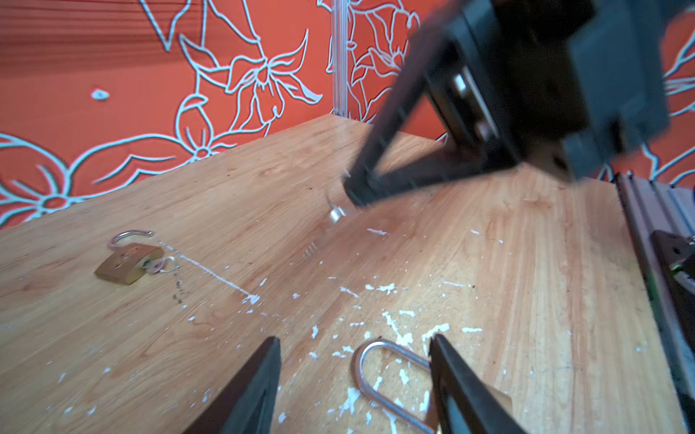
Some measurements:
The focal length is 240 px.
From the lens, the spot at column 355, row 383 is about 199 millimetres away.
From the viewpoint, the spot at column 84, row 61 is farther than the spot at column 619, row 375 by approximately 160 millimetres.
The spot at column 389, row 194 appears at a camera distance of 127 millimetres.
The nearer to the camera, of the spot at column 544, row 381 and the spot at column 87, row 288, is the spot at column 544, row 381.
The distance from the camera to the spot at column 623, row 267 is 298 millimetres.
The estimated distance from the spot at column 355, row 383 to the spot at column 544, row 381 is 157 millimetres.
